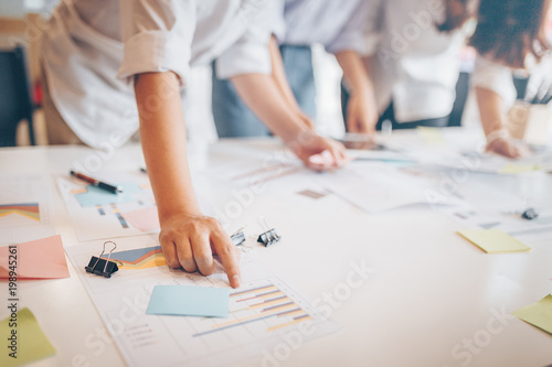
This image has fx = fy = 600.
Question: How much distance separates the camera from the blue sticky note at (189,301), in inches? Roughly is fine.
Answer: About 22 inches.

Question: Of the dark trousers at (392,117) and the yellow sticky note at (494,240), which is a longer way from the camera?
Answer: The dark trousers.

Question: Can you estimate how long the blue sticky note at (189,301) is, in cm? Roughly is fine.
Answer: About 8 centimeters.

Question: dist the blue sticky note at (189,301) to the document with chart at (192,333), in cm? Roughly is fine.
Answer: About 4 centimeters.

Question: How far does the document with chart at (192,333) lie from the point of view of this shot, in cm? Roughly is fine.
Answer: About 53 centimeters.

